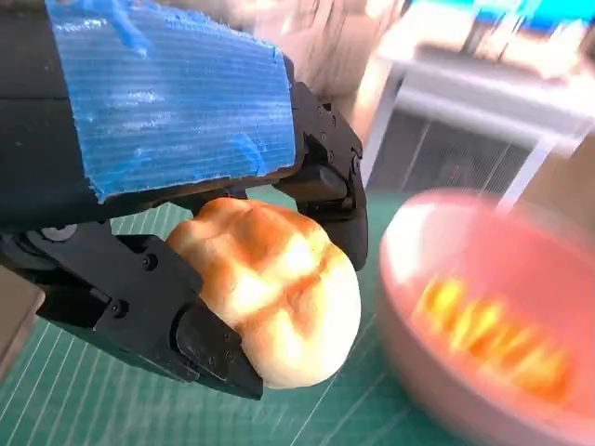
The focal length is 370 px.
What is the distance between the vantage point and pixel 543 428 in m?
0.17

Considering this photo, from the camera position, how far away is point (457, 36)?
1.01m

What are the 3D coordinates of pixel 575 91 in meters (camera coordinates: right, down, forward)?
(0.691, -0.332, 0.895)

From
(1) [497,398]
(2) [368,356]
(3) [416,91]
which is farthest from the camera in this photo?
(3) [416,91]

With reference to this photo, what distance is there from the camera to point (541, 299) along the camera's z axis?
0.28 m

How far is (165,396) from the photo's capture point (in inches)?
8.64

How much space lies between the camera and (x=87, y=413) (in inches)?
8.04

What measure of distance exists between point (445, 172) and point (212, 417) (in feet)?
3.77

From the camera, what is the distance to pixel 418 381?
0.726 ft

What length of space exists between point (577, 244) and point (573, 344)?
0.07m

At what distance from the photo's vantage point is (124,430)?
0.659 ft

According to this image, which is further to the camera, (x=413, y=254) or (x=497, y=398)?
(x=413, y=254)

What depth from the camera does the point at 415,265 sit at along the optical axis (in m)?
0.30

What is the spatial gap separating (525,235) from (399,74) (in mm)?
823

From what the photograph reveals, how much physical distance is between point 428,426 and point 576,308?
0.14m

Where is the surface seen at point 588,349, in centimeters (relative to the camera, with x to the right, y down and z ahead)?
(20.0, 8.5, 24.7)

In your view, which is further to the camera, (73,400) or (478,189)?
(478,189)

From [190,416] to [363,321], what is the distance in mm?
145

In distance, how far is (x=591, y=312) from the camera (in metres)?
0.26

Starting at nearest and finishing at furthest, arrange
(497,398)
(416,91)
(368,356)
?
(497,398)
(368,356)
(416,91)

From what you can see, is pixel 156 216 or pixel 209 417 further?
pixel 156 216

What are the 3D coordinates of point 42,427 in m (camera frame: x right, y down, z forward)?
(-0.137, 0.109, 0.195)

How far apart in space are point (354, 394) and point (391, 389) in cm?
2.8
